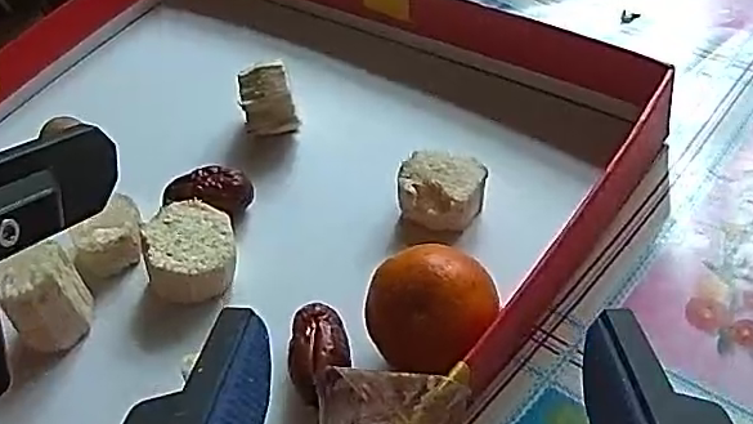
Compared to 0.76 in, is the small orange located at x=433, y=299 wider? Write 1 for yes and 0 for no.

1

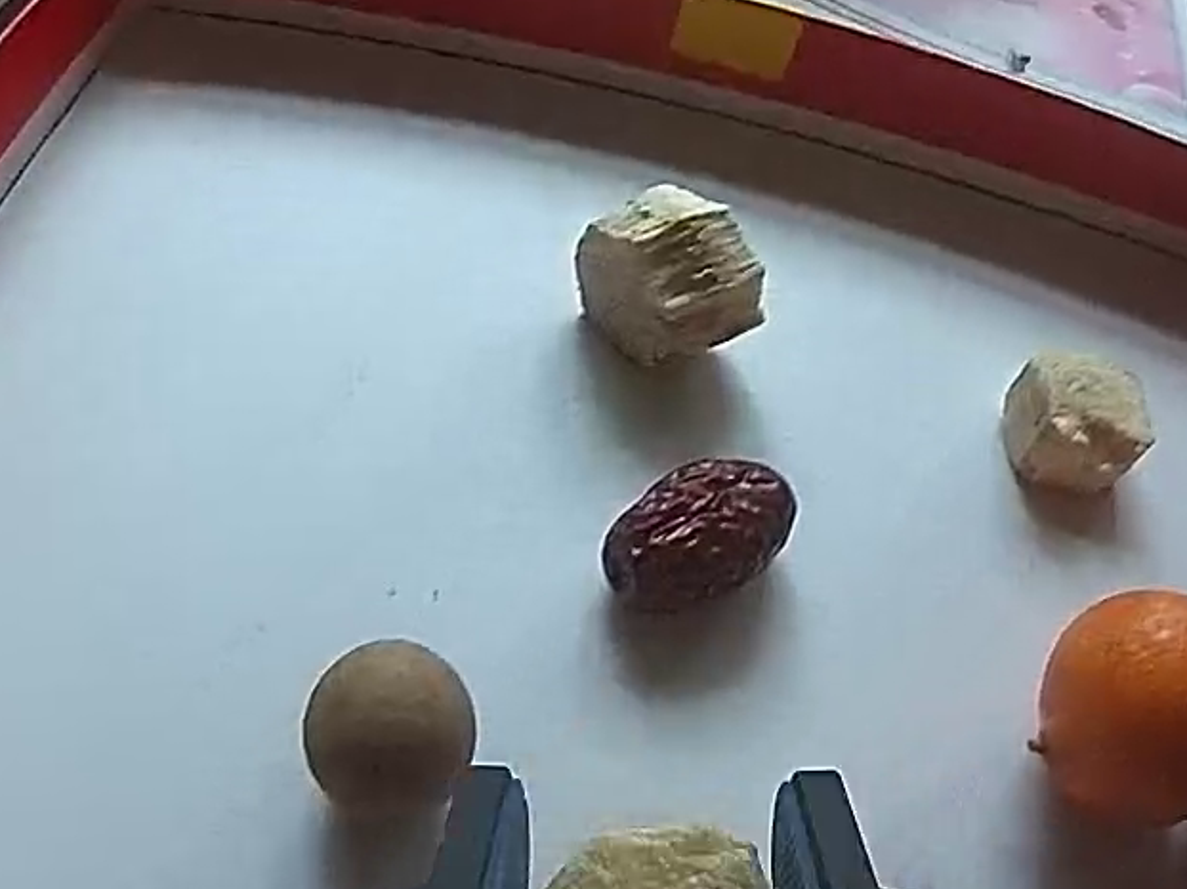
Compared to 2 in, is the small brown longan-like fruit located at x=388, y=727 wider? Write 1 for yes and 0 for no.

0

